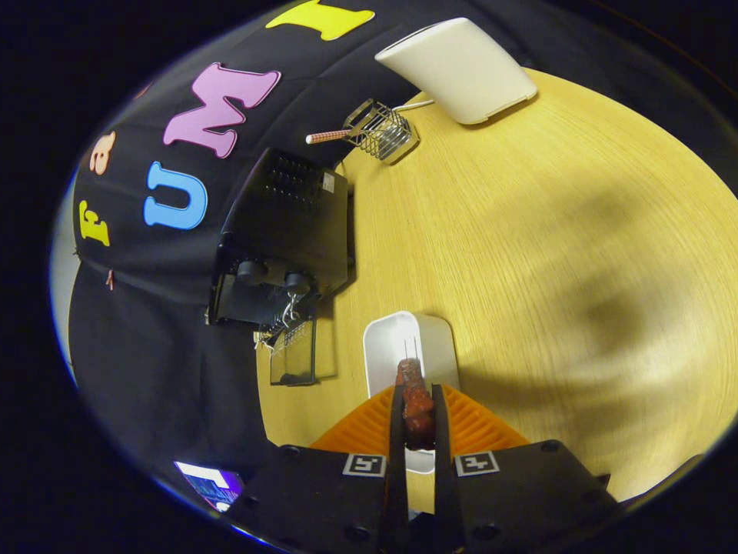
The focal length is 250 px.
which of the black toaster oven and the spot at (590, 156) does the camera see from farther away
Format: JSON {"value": "black toaster oven"}
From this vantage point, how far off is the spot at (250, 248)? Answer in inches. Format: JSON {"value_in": 10.4}
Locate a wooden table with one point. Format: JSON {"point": [577, 246]}
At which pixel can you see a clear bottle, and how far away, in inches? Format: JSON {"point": null, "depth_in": null}
